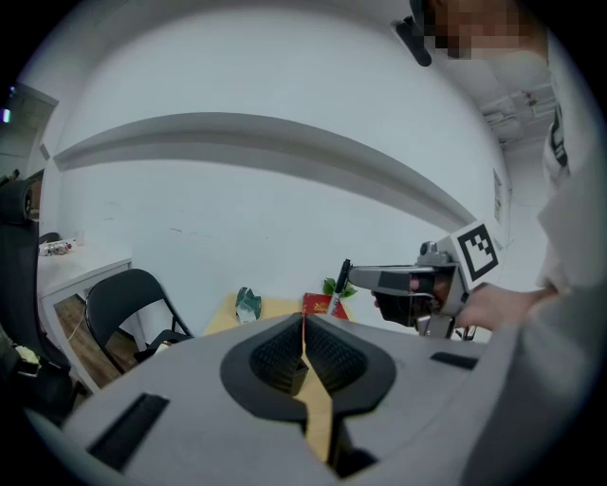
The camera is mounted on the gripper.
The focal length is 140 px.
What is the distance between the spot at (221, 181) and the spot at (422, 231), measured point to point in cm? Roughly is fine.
Straight line: 119 cm.
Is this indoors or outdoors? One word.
Indoors
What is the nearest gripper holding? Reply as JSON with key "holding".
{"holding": null}
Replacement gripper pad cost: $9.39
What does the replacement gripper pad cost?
The replacement gripper pad costs $9.39.
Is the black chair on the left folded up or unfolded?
The black chair is unfolded.
